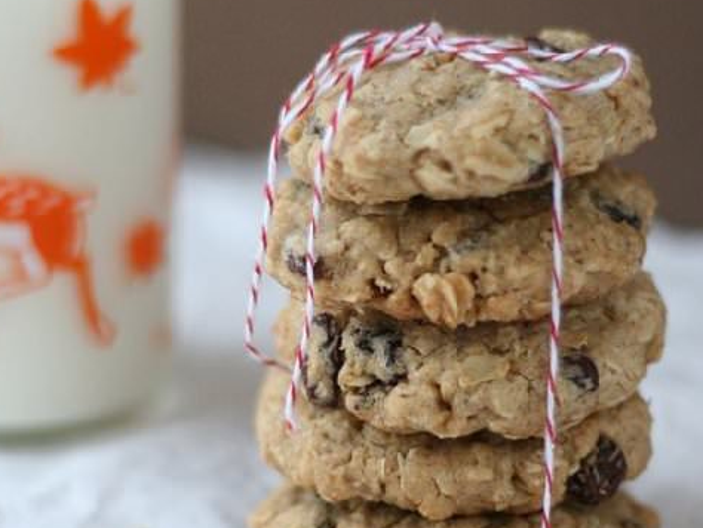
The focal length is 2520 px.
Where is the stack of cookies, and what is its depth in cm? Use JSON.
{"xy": [464, 347], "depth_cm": 44.3}
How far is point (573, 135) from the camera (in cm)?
42.8
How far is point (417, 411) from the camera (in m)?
0.439
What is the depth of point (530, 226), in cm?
43.9
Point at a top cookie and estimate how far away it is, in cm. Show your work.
Pixel: (469, 128)
Edge pixels: (291, 152), (650, 104)
Apparent size = √((650 - 291)² + (152 - 104)²) = 362 px
Actual size ≈ 6.2 cm
Depth = focal length · actual size / apparent size = 2520 · 6.2 / 362 = 43.2 cm
